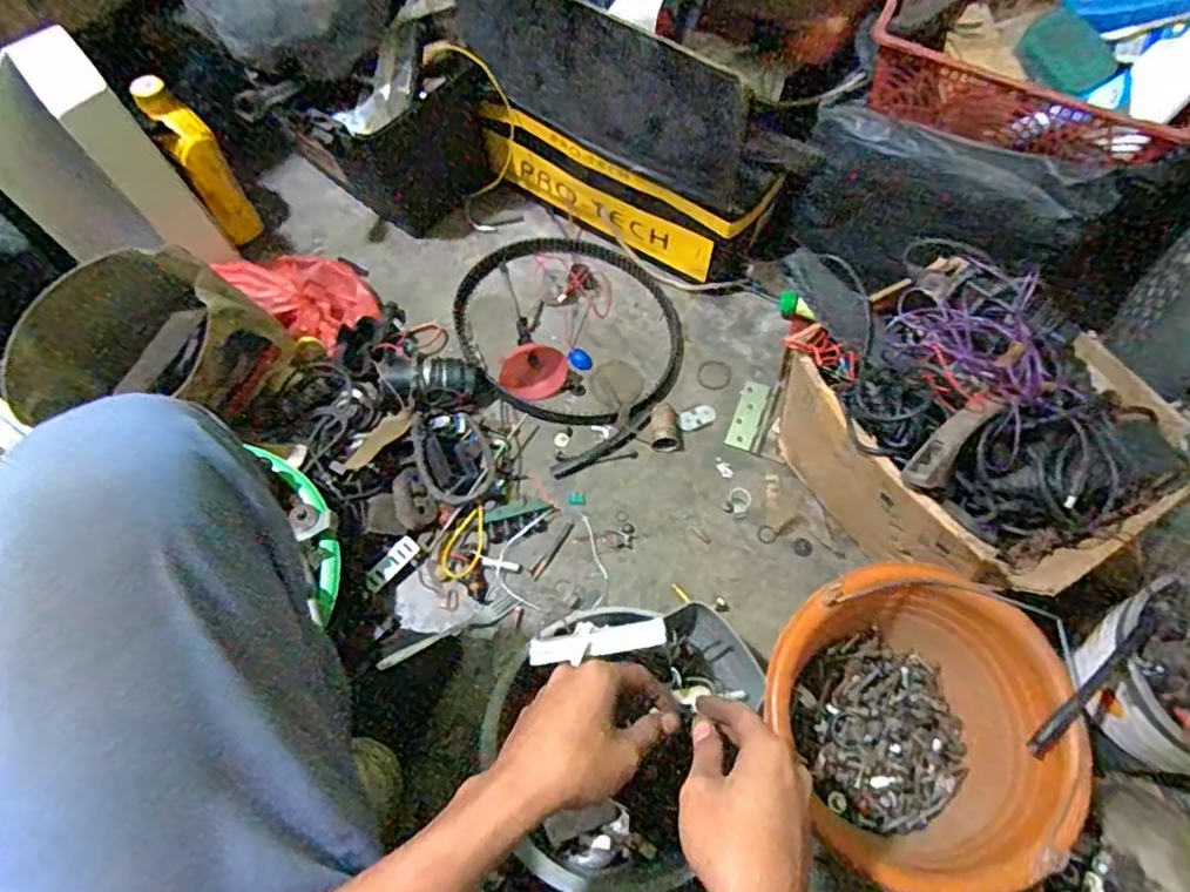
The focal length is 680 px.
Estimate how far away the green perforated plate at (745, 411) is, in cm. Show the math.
Edges: (758, 382), (737, 448)
Actual size ≈ 8.8 cm
Size in pixels = √((758 − 737)² + (448 − 382)²) = 69 px
Distance from the camera = focal length × actual size ÷ size in pixels = 680 × 8.8 ÷ 69 = 86.7 cm
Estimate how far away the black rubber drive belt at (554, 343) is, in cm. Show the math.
Edges: (492, 251), (633, 438)
Actual size ≈ 30.9 cm
Size in pixels = √((633 − 492)² + (438 − 251)²) = 234 px
Distance from the camera = focal length × actual size ÷ size in pixels = 680 × 30.9 ÷ 234 = 89.8 cm
